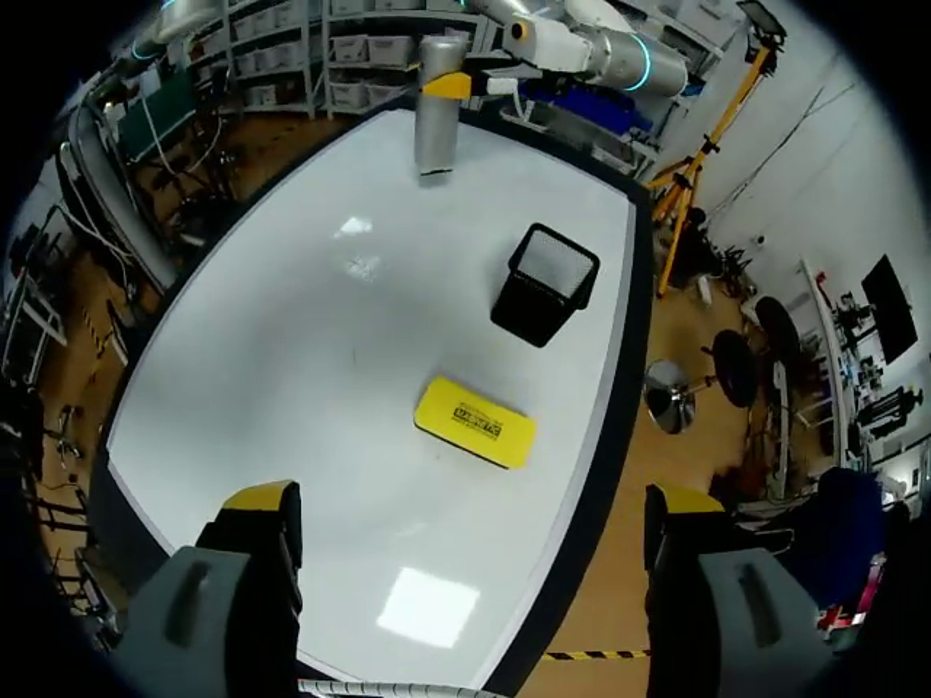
open gripper how much for the yellow magnetic eraser at x=457, y=415? In mm, please. -> 48 mm
how big is the yellow magnetic eraser at x=457, y=415 lengthwise
In mm, please. -> 108 mm
